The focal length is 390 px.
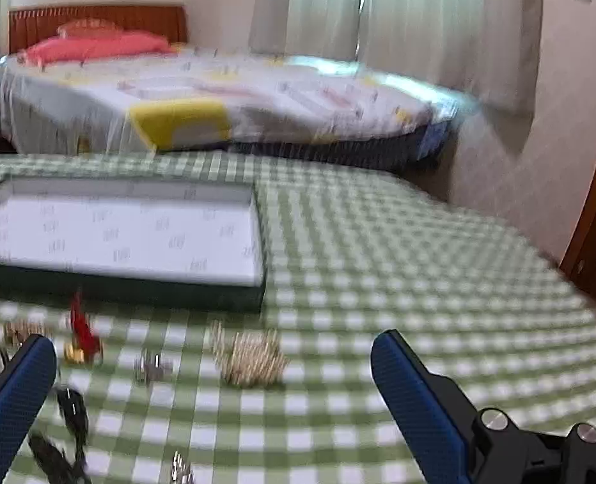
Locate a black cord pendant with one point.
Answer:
(57,465)

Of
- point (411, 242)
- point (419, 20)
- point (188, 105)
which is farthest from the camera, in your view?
point (419, 20)

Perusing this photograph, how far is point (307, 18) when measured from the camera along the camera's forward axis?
1863 mm

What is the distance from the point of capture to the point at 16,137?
4.495 ft

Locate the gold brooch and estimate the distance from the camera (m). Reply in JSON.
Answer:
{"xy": [247, 353], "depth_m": 0.264}

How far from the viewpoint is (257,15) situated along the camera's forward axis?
210.9 centimetres

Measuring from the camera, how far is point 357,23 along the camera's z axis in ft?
5.82

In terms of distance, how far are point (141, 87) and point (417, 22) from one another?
50.78 inches

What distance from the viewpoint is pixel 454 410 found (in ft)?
0.27

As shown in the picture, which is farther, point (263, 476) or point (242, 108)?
point (242, 108)

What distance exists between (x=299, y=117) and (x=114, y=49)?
1633 mm

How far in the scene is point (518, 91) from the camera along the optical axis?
133.4 cm

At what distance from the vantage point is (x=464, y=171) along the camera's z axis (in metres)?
1.68

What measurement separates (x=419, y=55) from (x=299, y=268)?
1.54 meters

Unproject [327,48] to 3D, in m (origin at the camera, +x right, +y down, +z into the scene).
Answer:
(0.190, -0.984, 1.854)

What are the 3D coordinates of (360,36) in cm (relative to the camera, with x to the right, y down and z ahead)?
(36.6, -103.1, 180.2)

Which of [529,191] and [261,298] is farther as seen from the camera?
[529,191]

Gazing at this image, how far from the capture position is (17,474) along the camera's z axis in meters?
0.15

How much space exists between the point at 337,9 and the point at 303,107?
109.5 centimetres
